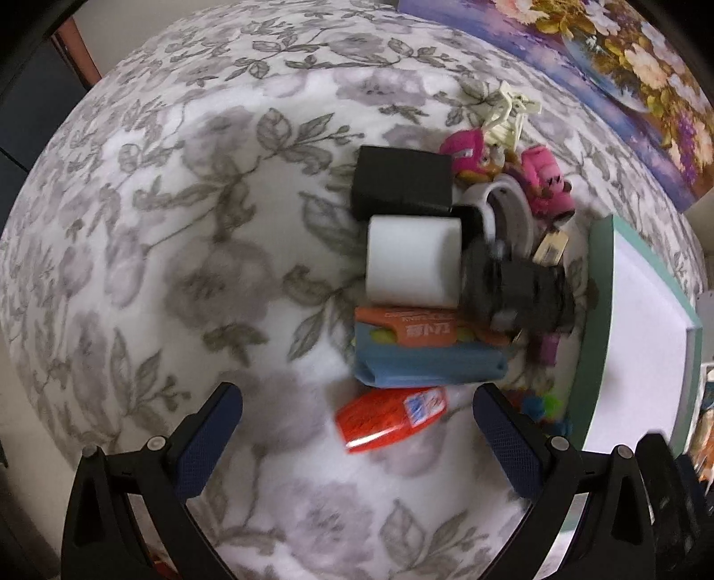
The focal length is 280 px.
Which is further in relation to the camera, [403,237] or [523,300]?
[403,237]

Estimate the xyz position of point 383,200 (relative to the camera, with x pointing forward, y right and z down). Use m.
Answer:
(0.127, 0.014, -0.052)

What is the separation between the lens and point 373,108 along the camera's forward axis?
0.169 metres

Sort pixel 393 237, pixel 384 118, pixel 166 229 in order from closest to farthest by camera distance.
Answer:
pixel 393 237, pixel 166 229, pixel 384 118

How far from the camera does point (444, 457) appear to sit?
131mm

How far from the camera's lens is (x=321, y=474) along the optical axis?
127 mm

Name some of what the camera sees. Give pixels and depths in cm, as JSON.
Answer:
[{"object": "white block", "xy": [413, 258], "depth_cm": 12.2}, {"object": "red tube", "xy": [388, 419], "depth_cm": 11.6}, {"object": "blue-and-orange case", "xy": [428, 351], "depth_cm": 11.6}, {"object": "black box", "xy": [401, 182], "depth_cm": 12.7}, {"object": "black toy car", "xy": [518, 291], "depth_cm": 9.7}]

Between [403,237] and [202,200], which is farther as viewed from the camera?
[202,200]

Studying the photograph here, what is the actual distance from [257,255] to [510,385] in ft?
0.544

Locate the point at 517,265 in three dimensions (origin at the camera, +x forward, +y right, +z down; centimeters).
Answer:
(10.0, 6.8, -1.7)

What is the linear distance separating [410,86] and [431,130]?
5.7 centimetres

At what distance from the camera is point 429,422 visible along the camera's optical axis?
4.69 inches

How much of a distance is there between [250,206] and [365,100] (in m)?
0.126

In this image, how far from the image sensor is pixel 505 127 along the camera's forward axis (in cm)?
17.0

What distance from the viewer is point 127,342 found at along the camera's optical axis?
5.21 inches

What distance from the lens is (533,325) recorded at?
104mm

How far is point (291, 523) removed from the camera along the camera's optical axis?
11.9cm

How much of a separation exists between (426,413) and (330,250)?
98mm
